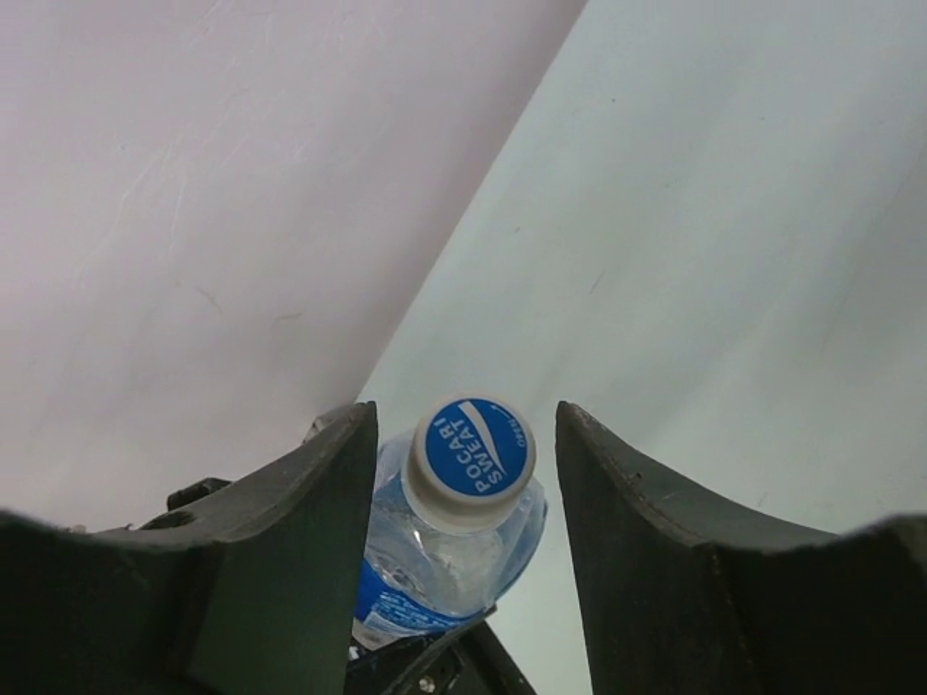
Would a ruler show the cap as wider than 0.01 metres? (yes/no) -> Yes
How far is the blue label @ [474, 440] from me, looking through this camera, in m? -> 0.150 metres
Set the gripper width for the blue label @ [474, 440]: how wide is it, in m? -> 0.027 metres
